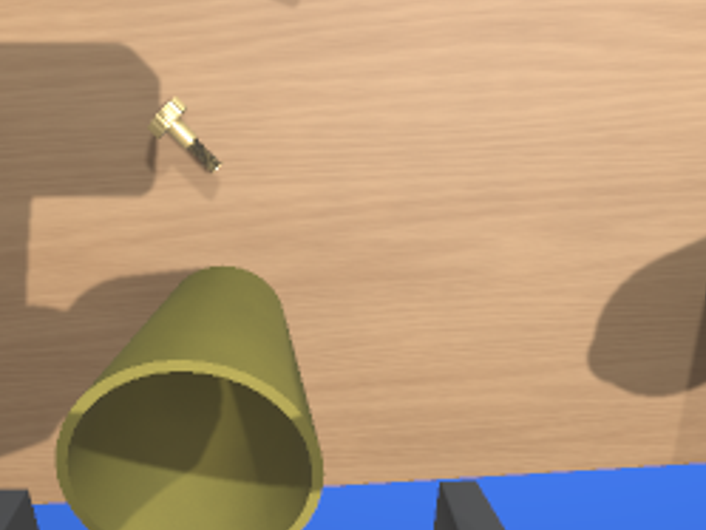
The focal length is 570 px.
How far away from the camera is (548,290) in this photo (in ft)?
0.77

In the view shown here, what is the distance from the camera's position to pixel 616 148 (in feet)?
0.72

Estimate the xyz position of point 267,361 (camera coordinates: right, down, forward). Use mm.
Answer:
(-22, 26, 143)

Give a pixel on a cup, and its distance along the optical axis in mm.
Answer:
[197, 435], 191 mm

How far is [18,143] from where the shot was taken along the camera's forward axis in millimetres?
193

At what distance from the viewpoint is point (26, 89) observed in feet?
0.62

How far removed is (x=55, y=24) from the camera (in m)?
0.18

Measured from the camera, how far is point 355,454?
0.828ft

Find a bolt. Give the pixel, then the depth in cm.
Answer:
[182,131], 18.9 cm

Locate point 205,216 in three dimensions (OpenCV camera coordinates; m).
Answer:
(-0.055, -0.017, 0.209)

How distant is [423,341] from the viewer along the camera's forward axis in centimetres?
23.7

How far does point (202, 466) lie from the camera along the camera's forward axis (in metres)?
0.18
